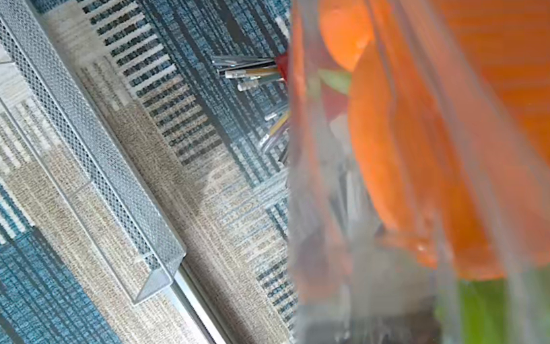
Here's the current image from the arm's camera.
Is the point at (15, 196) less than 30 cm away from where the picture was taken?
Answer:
no
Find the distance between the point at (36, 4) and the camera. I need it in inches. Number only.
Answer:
25.3
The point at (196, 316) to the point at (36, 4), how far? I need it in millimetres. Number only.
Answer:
442
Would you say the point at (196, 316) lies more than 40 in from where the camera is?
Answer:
no
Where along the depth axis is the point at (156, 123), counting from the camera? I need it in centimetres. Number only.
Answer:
67.6
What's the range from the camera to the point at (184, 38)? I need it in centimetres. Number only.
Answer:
64.4
